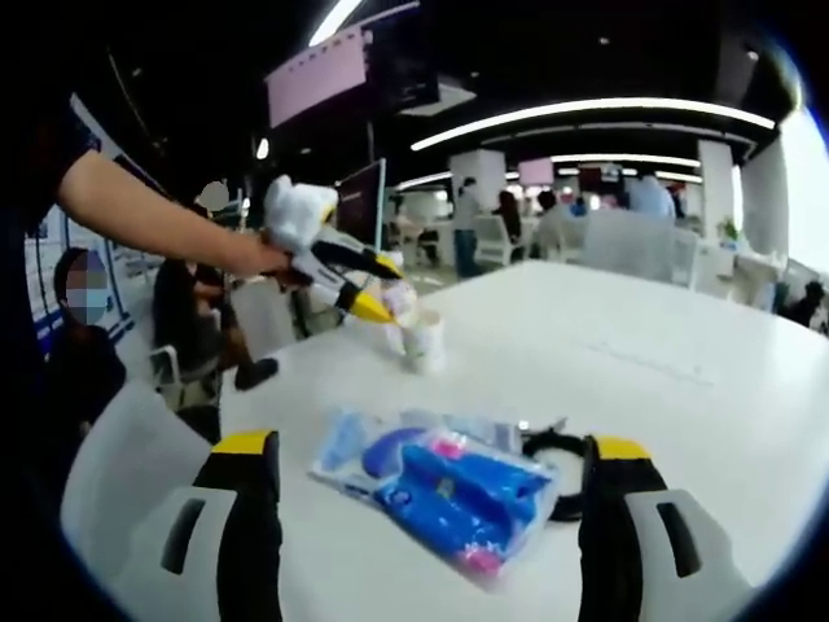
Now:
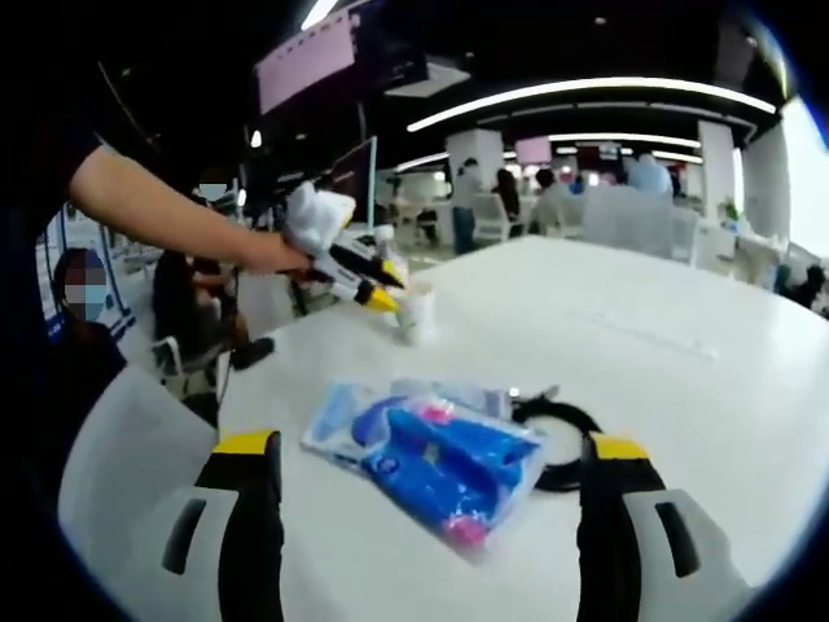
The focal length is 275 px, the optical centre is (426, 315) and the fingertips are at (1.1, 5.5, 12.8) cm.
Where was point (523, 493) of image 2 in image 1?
[537, 526]
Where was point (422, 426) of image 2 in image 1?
[436, 461]
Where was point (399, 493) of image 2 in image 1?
[413, 525]
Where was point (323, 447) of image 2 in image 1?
[333, 477]
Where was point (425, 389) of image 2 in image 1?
[436, 422]
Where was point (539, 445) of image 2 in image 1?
[551, 479]
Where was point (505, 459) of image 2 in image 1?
[518, 492]
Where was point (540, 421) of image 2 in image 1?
[550, 454]
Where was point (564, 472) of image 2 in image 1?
[573, 502]
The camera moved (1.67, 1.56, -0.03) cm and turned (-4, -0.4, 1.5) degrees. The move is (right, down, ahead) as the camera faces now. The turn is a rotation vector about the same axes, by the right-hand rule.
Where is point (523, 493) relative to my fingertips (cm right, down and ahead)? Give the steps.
Match in image 1: (537, 526)
Lens distortion: too large to triangulate
Estimated depth ≈ 14.8 cm
Right of the camera ≈ 6.5 cm
Down from the camera ≈ 11.9 cm
From the fingertips = (right, down, depth) - fingertips = (6.5, 11.9, 14.8) - (1.1, 5.5, 12.8) = (5.4, 6.4, 2.0) cm
Is that point where the fingertips would close? no
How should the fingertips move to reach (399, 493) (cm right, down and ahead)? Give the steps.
Match in image 1: (413, 525)
Lens distortion: too large to triangulate
Estimated depth ≈ 19.0 cm
Right of the camera ≈ -2.2 cm
Down from the camera ≈ 14.5 cm
From the fingertips = (right, down, depth) - fingertips = (-2.2, 14.5, 19.0) - (1.1, 5.5, 12.8) = (-3.3, 9.0, 6.2) cm
Is that point where the fingertips would close? no
